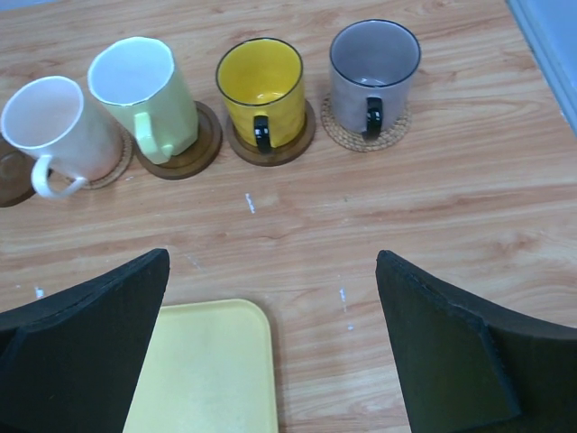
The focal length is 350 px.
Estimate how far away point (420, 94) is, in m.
0.432
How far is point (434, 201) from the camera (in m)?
0.379
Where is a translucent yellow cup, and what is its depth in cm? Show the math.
Position in the image: (259, 72)
Endpoints: (246, 40), (288, 141)
Apparent size = sqrt((288 - 246)^2 + (141 - 40)^2) = 109 px
True size ≈ 11.3 cm
Distance = focal length * true size / apparent size = 350 * 11.3 / 109 = 36.3 cm
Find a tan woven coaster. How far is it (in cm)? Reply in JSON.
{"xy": [352, 140], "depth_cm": 41.1}
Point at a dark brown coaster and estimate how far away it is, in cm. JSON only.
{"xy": [285, 153], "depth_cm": 40.7}
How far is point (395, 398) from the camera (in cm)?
31.4
